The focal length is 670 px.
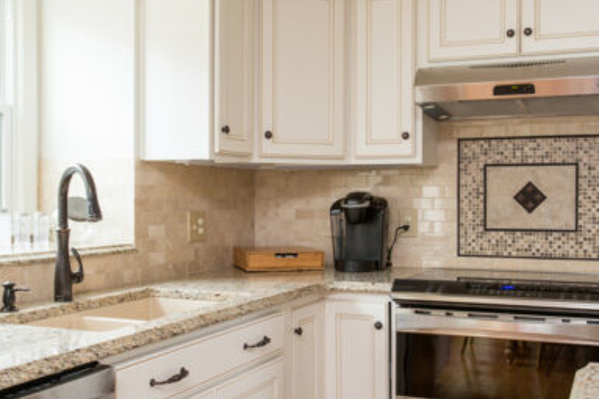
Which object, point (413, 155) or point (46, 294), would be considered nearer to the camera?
point (46, 294)

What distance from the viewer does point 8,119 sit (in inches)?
98.3

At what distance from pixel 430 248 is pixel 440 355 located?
73cm

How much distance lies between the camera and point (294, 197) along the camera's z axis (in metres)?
3.38

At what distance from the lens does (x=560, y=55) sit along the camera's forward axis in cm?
261

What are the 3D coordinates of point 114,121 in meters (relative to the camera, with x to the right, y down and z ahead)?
(-0.71, -0.30, 2.60)

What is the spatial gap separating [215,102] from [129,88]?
1.11ft

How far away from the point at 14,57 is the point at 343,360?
1.69 meters

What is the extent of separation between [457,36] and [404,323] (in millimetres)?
1199

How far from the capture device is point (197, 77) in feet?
8.39

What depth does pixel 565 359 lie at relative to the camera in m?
2.29

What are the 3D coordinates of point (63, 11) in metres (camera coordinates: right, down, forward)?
(-0.90, -0.72, 2.60)

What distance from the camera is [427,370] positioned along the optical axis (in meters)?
2.48

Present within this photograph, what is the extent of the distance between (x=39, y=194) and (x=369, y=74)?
1.43m

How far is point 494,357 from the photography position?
7.79 ft

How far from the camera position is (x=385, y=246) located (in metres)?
3.12

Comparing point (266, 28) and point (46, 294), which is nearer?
point (46, 294)

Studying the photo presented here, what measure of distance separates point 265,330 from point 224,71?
1025 mm

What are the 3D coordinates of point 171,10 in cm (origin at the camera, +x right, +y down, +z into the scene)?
(-49, -73, 259)

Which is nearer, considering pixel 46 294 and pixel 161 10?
pixel 46 294

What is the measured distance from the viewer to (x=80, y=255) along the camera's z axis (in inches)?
89.5
